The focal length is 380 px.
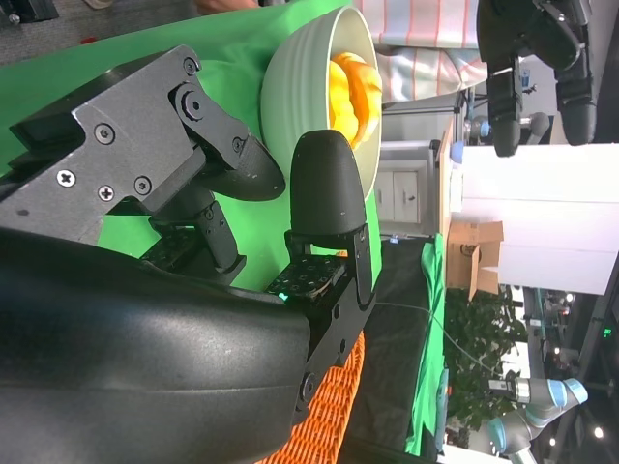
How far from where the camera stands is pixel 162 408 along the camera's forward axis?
7.2cm

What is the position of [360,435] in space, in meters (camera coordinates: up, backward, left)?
(-0.487, -0.886, -0.108)

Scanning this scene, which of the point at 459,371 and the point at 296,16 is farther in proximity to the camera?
the point at 459,371

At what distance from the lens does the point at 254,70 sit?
0.33m

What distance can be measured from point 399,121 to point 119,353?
8.040 ft

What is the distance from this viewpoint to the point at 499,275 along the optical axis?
2.73m

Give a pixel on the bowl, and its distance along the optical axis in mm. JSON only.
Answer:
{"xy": [301, 68], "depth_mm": 282}

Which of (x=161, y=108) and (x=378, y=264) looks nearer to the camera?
(x=161, y=108)

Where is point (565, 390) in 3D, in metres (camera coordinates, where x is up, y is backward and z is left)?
(-0.487, -1.133, -0.766)

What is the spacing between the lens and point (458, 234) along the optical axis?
95.11 inches

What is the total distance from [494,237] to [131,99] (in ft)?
8.41

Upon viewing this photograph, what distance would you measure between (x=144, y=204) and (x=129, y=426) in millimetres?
55

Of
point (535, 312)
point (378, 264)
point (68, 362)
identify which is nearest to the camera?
point (68, 362)

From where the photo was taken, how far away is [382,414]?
91.8 cm

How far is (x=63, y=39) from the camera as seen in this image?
90.1cm

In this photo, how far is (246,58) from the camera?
32.2cm

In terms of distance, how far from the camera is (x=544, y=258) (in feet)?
8.40
